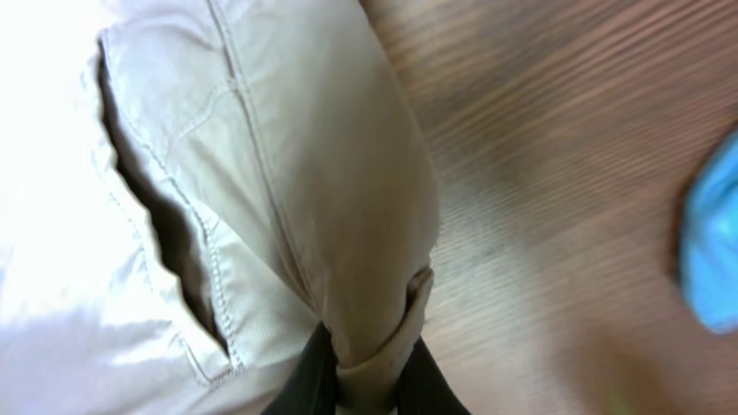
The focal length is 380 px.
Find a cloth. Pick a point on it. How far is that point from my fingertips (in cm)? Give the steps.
Where the fingertips would meet: pixel (364, 343), depth ≈ 9.5 cm
Cloth: pixel (710, 209), depth ≈ 17.4 cm
Forward = object depth - fingertip depth = 17.4 - 9.5 = 7.9 cm
Right of the fingertips ≈ 16.3 cm
Down from the fingertips ≈ -3.3 cm
Distance = sqrt(forward^2 + right^2 + down^2) = sqrt(7.9^2 + 16.3^2 + (-3.3)^2) = 18.4 cm
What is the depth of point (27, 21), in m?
0.196
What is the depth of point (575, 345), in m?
0.234
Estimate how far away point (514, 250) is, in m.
0.215
